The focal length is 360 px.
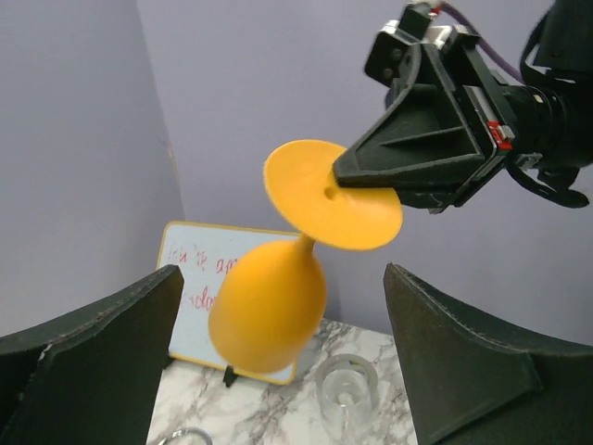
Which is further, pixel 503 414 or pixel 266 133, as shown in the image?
pixel 266 133

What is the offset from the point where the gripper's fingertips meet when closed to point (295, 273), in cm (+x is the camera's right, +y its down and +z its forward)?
(0.4, 1.0, 7.6)

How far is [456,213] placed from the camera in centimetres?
65.3

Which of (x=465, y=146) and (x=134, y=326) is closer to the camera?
(x=134, y=326)

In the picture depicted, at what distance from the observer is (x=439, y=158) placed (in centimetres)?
21.0

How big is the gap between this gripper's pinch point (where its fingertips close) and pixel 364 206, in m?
0.063

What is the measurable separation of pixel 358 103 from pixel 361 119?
28mm

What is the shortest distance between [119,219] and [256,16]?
0.488 meters

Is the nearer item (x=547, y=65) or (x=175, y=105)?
(x=547, y=65)

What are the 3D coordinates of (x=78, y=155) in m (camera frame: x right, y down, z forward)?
(-0.411, -0.133, 0.667)

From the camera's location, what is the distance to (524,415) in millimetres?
61

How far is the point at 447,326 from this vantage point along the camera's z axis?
3.45 inches

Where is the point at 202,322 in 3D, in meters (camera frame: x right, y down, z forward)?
(-0.196, 0.192, 0.732)

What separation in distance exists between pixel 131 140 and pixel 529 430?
84.0 centimetres

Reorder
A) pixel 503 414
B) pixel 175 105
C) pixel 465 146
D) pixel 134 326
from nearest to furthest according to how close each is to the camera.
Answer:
1. pixel 503 414
2. pixel 134 326
3. pixel 465 146
4. pixel 175 105

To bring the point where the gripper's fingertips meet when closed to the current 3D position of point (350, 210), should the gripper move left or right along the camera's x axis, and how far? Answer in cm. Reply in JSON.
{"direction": "right", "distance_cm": 3.2}

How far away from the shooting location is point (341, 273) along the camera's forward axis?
0.828 meters

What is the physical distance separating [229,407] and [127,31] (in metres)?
0.750

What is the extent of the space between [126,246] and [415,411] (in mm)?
801

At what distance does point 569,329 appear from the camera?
66.6 cm

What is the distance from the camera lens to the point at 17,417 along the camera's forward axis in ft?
0.208

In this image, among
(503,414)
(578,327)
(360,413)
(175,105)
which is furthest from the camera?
(175,105)

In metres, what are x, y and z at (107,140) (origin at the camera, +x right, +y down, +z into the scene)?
(-0.383, -0.172, 0.716)

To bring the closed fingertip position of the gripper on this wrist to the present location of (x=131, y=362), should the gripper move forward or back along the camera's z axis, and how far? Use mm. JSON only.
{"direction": "back", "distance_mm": 46}

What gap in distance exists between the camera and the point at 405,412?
61.5 cm

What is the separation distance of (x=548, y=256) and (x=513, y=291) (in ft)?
0.306

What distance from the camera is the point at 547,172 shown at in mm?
276
